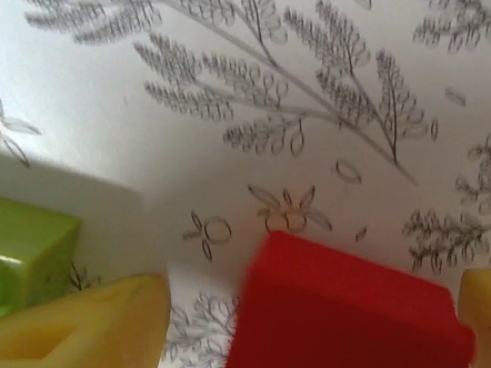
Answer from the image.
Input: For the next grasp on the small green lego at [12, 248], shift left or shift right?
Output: Going by the photo, left.
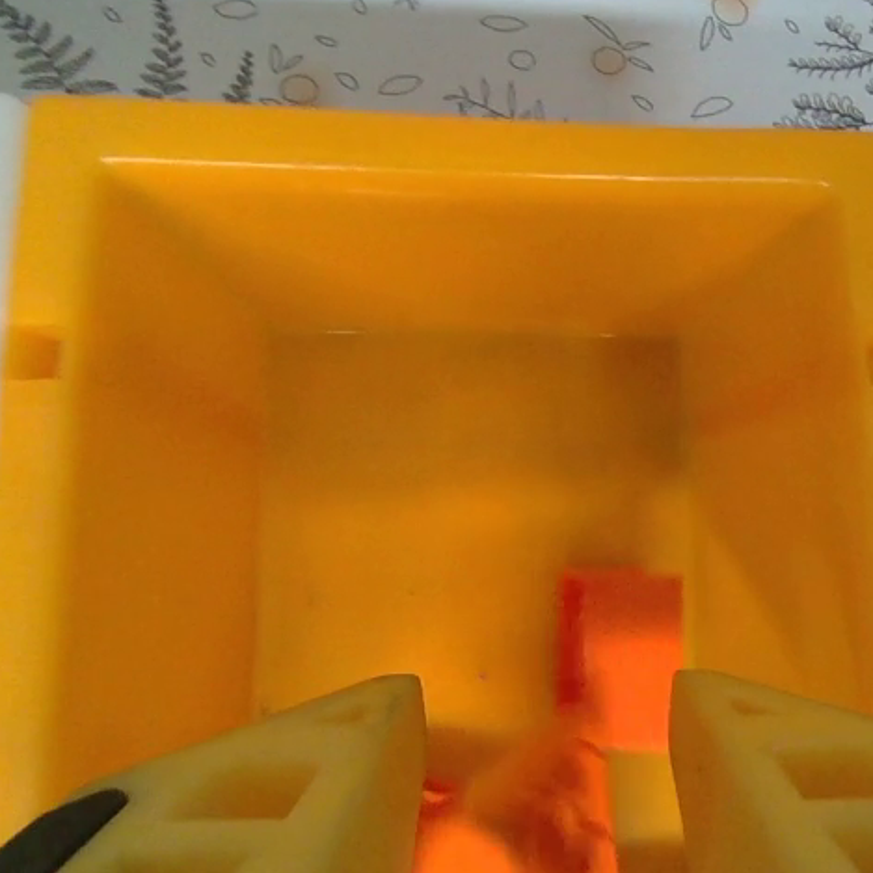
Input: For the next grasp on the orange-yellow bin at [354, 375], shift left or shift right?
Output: Going by the photo, left.
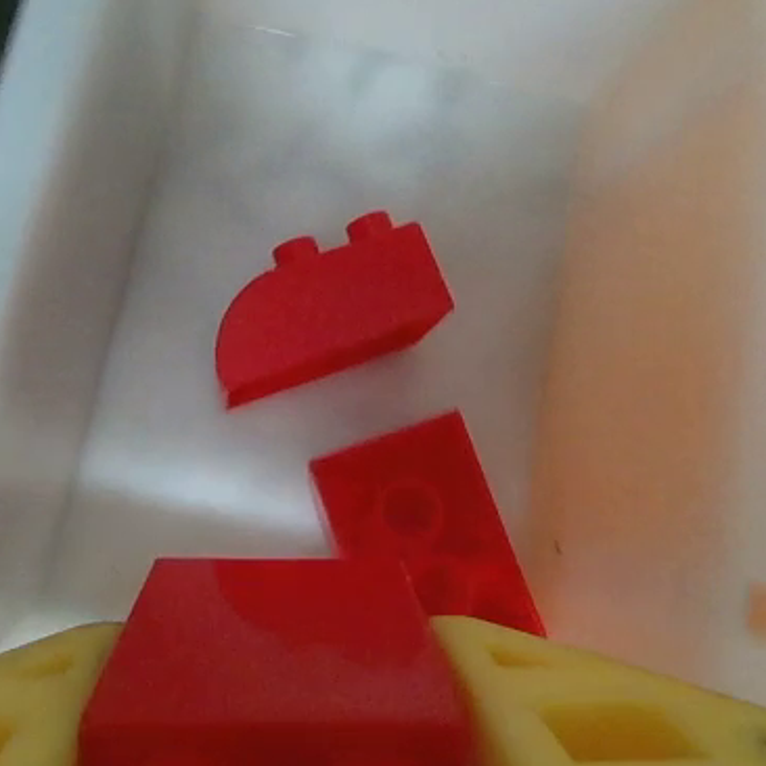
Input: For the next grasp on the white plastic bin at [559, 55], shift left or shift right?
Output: Going by the photo, right.
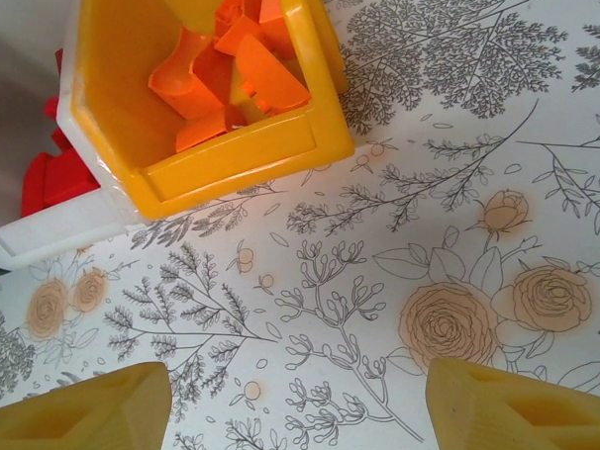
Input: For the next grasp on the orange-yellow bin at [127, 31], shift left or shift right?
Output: Going by the photo, left.
